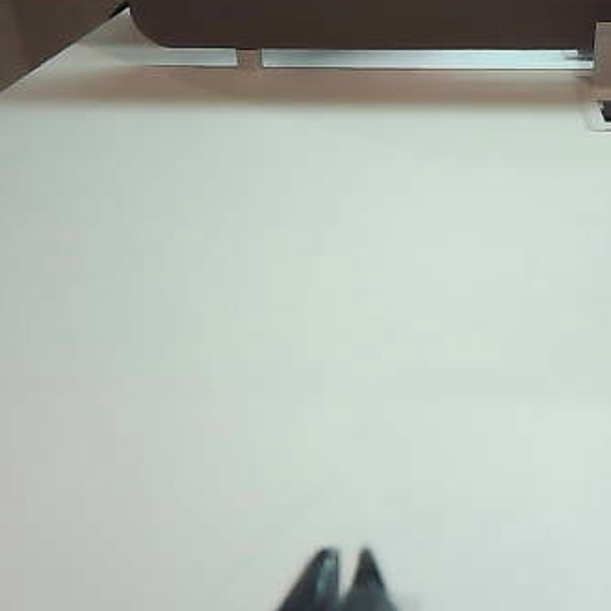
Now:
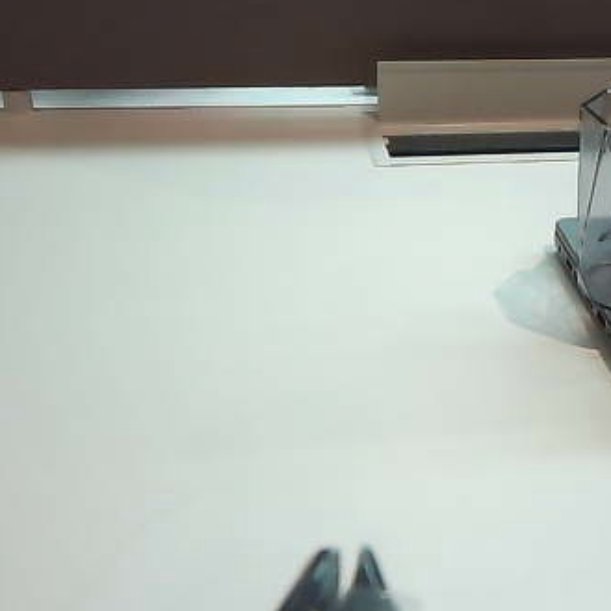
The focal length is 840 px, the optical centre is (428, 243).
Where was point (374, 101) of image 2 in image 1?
[590, 65]
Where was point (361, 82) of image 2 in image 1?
[578, 46]
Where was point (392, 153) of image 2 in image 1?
[608, 118]
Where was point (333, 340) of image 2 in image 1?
[548, 299]
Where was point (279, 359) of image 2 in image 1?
[494, 312]
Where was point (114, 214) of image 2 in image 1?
[335, 165]
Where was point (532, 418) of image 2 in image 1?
out of view
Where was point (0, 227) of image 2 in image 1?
[235, 172]
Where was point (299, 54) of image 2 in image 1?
[517, 16]
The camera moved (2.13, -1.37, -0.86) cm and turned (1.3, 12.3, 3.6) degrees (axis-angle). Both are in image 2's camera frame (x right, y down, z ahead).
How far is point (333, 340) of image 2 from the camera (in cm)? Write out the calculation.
Match in image 1: (548, 299)
Lens distortion: small
Without the rotation = (548, 299) rotated by (-1.3, -12.3, -3.6) degrees = (371, 316)
Shift in x = 371 - 333 = 38 px
Pixels from centre = 371 - 428 = -57 px
Depth = (focal length * move right - pixels from centre * move ahead) / shift = (840 * 2.13 - (-57) * (-0.86)) / 38 = (1789.2 - 49.02) / 38 = 1740.18 / 38 = 45.8 cm
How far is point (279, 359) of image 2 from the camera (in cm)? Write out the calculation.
Match in image 1: (494, 312)
Lens distortion: small
Without the rotation = (494, 312) rotated by (-1.3, -12.3, -3.6) degrees = (318, 333)
Shift in x = 318 - 279 = 39 px
Pixels from centre = 318 - 428 = -110 px
Depth = (focal length * move right - pixels from centre * move ahead) / shift = (840 * 2.13 - (-110) * (-0.86)) / 39 = (1789.2 - 94.6) / 39 = 1694.6 / 39 = 43.5 cm
